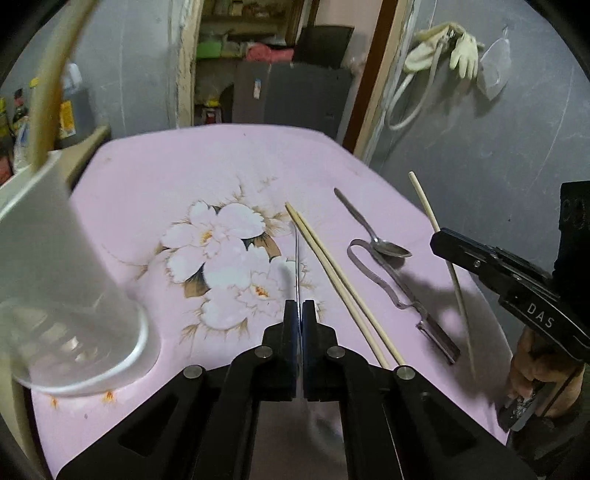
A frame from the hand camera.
[INFO] farther from viewpoint the pink flowered cloth at (x=206, y=177) vs the surface at (x=178, y=126): The surface at (x=178, y=126)
[INFO] farther from viewpoint the large metal spoon at (x=297, y=259) vs the small spoon at (x=372, y=233): The small spoon
[INFO] farther from viewpoint the surface at (x=450, y=331) vs the surface at (x=232, y=72): The surface at (x=232, y=72)
[INFO] farther from viewpoint the metal peeler at (x=398, y=292) vs the surface at (x=263, y=189): The surface at (x=263, y=189)
